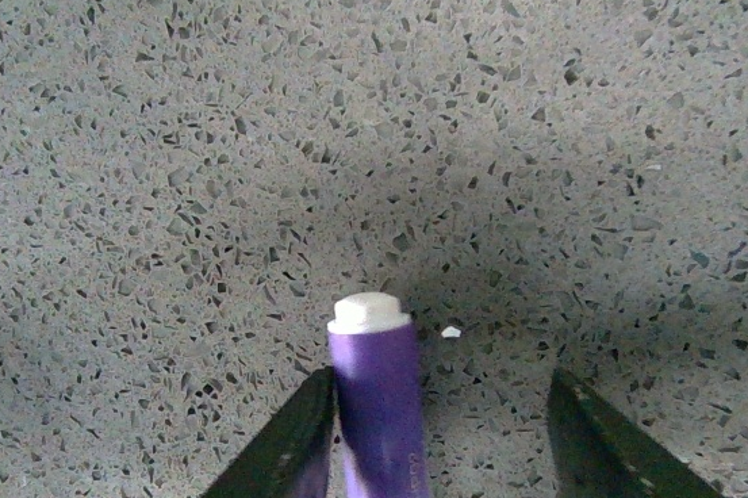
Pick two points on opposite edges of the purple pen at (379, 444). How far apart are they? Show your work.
Physical span ~ 1.4 cm
Edge pixels: (344, 449), (422, 440)
Apparent span = sqrt((422 - 344)**2 + (449 - 440)**2) = 79 px
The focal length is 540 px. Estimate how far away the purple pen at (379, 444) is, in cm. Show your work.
Distance = focal length * physical span / apparent span = 540 * 1.4 / 79 = 9.6 cm
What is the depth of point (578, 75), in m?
0.102
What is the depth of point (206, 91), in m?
0.112
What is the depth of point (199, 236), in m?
0.113
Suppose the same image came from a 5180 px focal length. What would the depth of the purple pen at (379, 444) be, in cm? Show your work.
Distance = focal length * physical span / apparent span = 5180 * 1.4 / 79 = 91.8 cm
